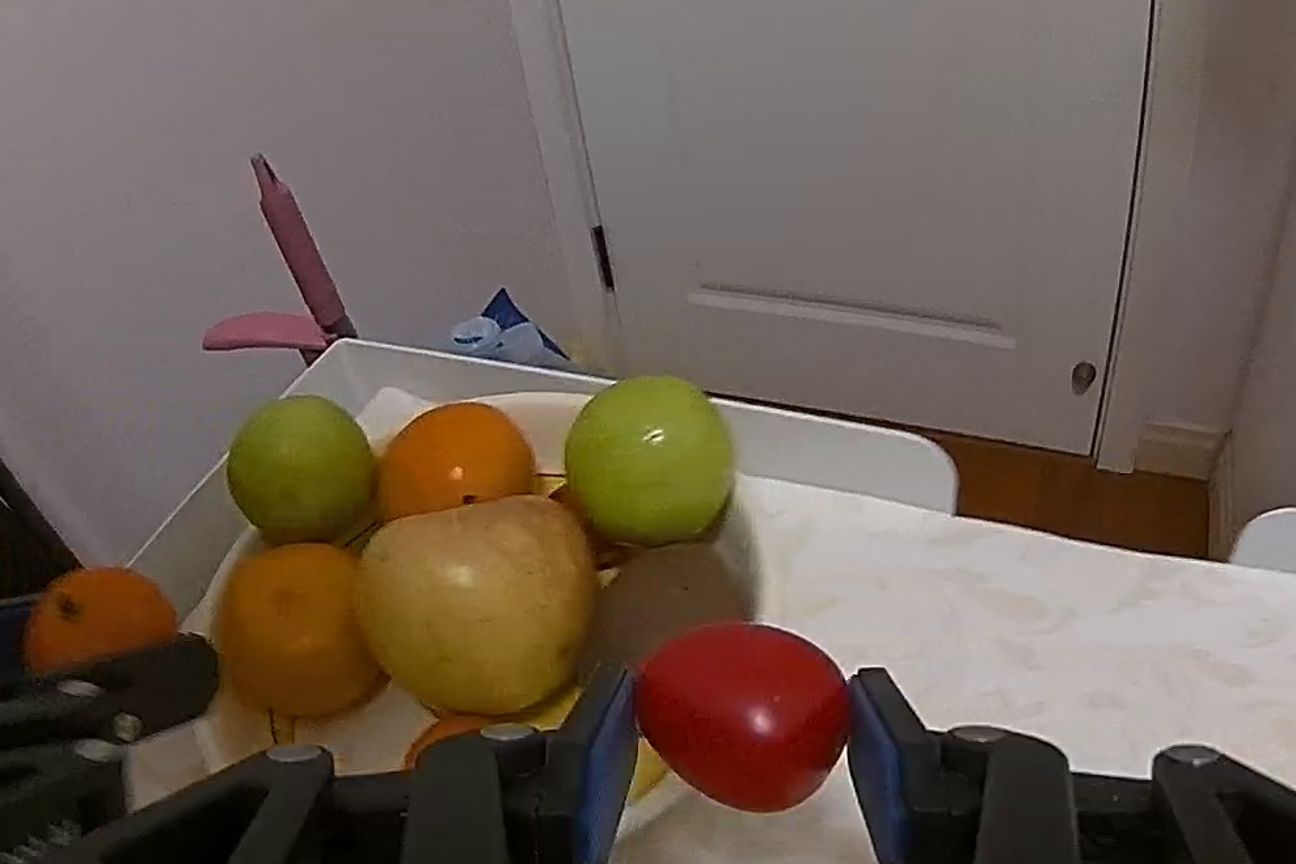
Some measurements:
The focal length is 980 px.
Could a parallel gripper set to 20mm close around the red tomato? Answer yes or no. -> no
